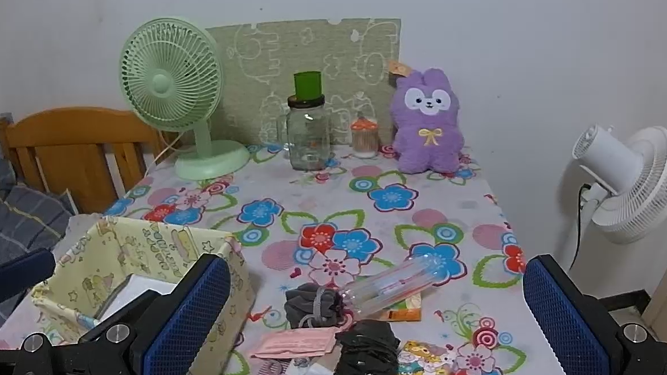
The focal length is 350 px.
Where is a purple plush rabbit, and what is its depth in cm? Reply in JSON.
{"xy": [425, 104], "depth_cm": 66.8}
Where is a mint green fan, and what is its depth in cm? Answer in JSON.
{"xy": [172, 76], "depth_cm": 51.2}
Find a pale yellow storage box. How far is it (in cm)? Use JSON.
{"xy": [118, 245], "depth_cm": 34.2}
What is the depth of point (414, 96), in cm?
68.1
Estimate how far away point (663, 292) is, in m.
0.938
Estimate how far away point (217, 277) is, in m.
0.098
